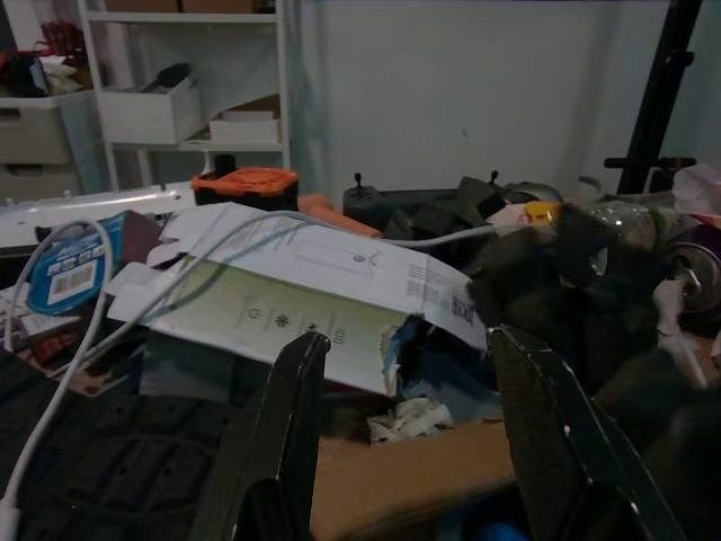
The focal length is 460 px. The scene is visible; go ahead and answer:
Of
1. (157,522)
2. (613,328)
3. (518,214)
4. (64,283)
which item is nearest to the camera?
(157,522)

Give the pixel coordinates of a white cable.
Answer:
(439,240)

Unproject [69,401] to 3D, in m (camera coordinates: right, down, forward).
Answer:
(-0.137, 0.060, 0.198)

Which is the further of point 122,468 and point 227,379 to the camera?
point 227,379

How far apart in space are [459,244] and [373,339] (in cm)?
10.3

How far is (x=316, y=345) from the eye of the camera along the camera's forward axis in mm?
96

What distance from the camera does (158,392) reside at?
8.84 inches

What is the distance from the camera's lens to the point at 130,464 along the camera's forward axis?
0.558 feet

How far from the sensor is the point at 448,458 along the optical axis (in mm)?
186

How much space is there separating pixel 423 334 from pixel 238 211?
13.0 centimetres

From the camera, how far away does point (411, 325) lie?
24.2 cm

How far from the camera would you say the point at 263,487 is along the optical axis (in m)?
0.06

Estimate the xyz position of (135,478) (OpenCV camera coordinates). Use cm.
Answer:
(-9.0, 7.9, 16.6)

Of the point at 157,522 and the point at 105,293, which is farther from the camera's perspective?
the point at 105,293

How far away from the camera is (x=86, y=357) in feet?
0.71

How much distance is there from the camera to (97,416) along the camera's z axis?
0.620ft

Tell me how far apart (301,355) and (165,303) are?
159 mm

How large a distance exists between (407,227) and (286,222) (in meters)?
0.11
